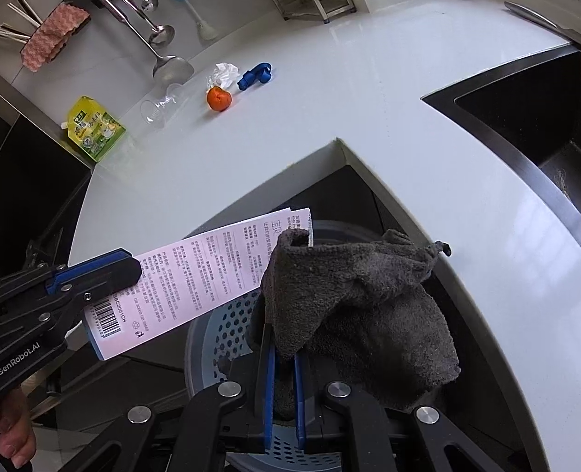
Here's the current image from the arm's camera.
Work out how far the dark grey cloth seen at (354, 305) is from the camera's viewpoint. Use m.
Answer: 0.106 m
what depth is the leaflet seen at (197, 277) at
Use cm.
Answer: 19.1 cm
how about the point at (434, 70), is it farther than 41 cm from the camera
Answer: no
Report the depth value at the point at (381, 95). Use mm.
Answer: 261 mm
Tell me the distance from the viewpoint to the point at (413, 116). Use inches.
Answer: 9.0 in
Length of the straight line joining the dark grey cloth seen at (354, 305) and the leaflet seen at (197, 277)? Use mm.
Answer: 125 mm
